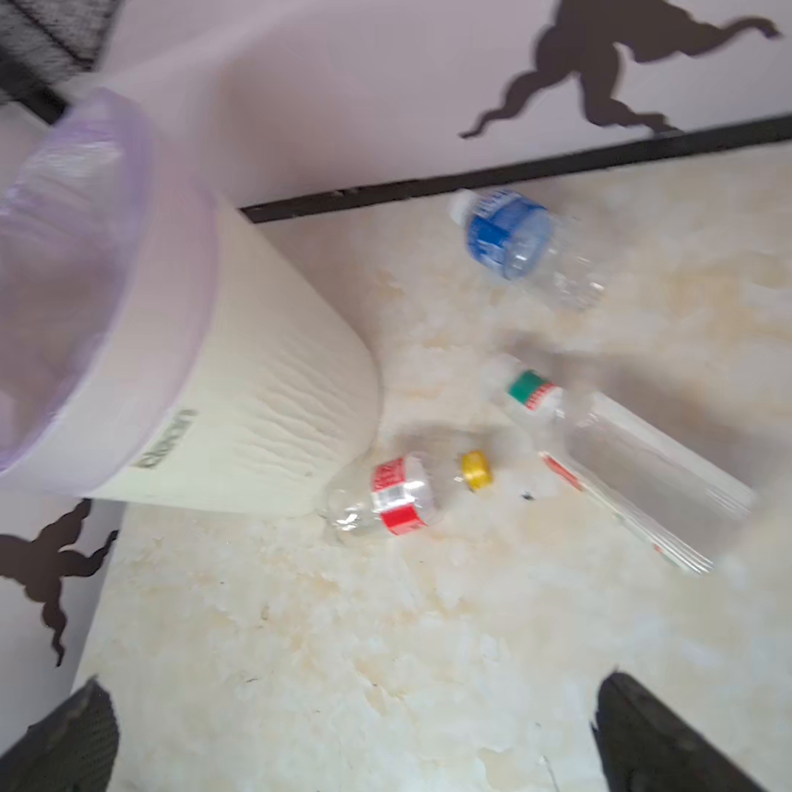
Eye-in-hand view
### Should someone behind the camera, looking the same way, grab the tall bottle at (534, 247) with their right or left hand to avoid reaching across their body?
right

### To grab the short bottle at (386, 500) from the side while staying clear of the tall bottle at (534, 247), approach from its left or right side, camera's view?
left

